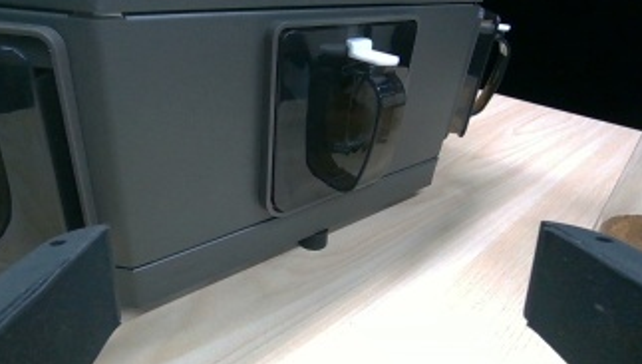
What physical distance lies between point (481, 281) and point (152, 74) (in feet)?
0.560

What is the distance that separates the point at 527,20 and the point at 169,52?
2.567 feet

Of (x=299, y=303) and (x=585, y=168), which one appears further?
(x=585, y=168)

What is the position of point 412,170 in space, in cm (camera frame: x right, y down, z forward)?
(5.3, -0.7, 25.9)

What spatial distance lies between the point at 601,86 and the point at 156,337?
73.2 cm

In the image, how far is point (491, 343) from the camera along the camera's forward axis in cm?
17.4

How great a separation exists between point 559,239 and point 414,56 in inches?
5.56

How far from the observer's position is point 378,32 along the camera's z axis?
180 mm

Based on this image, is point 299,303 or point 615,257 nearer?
point 615,257

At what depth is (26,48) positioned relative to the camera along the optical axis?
0.362ft

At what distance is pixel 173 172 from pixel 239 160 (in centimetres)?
2.7

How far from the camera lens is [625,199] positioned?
20.4 cm

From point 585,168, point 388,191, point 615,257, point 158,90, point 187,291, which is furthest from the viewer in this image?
point 585,168

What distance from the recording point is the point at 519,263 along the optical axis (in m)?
0.226

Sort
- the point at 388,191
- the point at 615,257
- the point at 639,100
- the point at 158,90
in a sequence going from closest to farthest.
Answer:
the point at 615,257, the point at 158,90, the point at 388,191, the point at 639,100

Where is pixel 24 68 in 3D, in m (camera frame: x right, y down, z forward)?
(-0.076, -0.029, 0.106)

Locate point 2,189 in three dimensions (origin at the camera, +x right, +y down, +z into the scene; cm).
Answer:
(-9.9, 0.2, 12.7)

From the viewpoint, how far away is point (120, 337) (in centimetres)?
15.4

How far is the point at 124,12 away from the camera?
11.3cm

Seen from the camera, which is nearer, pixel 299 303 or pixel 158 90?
pixel 158 90

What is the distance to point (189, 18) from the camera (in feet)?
0.414

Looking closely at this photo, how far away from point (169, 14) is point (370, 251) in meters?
0.146

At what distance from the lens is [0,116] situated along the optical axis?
0.114 meters
